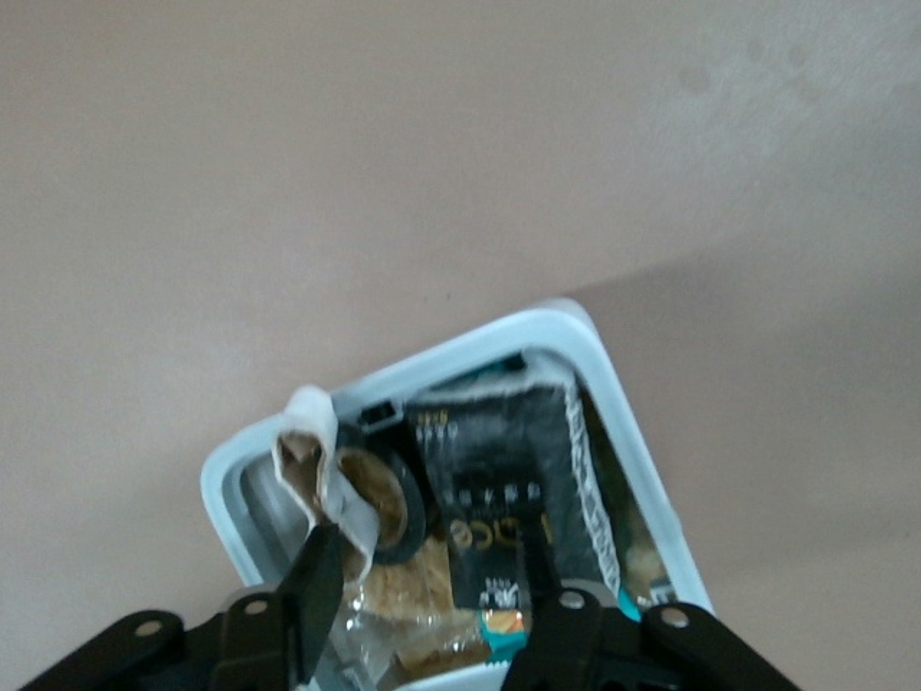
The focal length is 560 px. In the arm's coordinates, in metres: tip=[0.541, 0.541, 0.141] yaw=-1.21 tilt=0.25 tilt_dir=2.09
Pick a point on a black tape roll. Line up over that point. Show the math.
Black tape roll: pixel (407, 520)
Where the gripper would land: (445, 519)
Error right in the picture ≈ -0.011 m
Error up in the picture ≈ 0.003 m
Picture right, in the arm's axes = (cos(yaw), sin(yaw)) = (cos(-1.21), sin(-1.21)) = (0.353, -0.936)
Picture up, in the arm's axes = (-sin(yaw), cos(yaw)) = (0.936, 0.353)
Move = error right · picture right + error up · picture up = -0.011 · (0.353, -0.936) + 0.003 · (0.936, 0.353) = (-0.001, 0.011) m
Target = tip + move = (0.541, 0.541) + (-0.001, 0.011) = (0.540, 0.552) m
Length of the move = √((-0.001)² + 0.011²) = 0.011 m
Lined up to begin with (within 0.02 m)? 0.011 < 0.02, so yes
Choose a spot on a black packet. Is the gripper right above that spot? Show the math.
Black packet: pixel (498, 468)
Where the gripper would land: (445, 519)
Error right in the picture ≈ 0.022 m
Error up in the picture ≈ 0.029 m
Picture right, in the arm's axes = (cos(yaw), sin(yaw)) = (cos(-1.21), sin(-1.21)) = (0.353, -0.936)
Picture up, in the arm's axes = (-sin(yaw), cos(yaw)) = (0.936, 0.353)
Move = error right · picture right + error up · picture up = 0.022 · (0.353, -0.936) + 0.029 · (0.936, 0.353) = (0.035, -0.010) m
Target = tip + move = (0.541, 0.541) + (0.035, -0.010) = (0.576, 0.531) m
Length of the move = √(0.035² + (-0.010)²) = 0.036 m
Lined up (within 0.02 m)? 0.036 ≥ 0.02, so no
